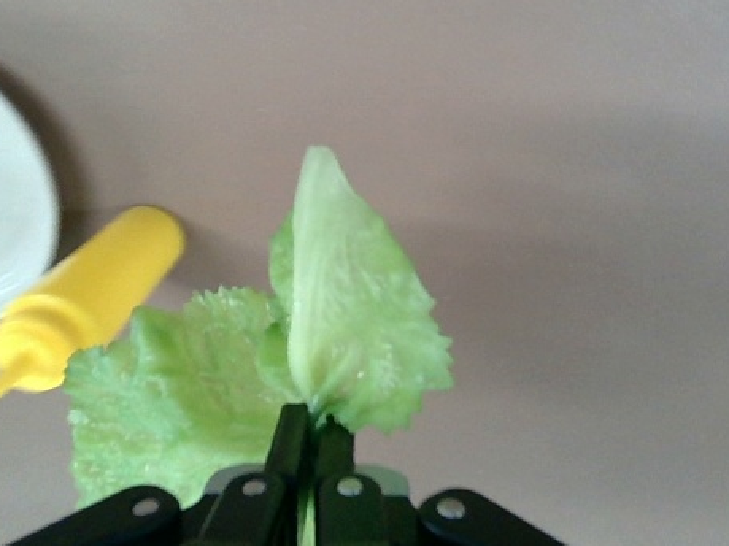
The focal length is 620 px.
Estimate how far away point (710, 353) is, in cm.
40.8
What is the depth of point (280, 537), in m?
0.114
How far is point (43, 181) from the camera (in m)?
0.381
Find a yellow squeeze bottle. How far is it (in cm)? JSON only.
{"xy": [88, 296], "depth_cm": 30.4}
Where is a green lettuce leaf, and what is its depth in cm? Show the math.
Position in the image: (366, 346)
Edges: (287, 329), (407, 257)
Size in pixels = √((407 − 287)² + (329 − 257)²) = 140 px
Real size ≈ 3.5 cm
Distance from the camera = focal length × real size / size in pixels = 620 × 3.5 / 140 = 15.5 cm
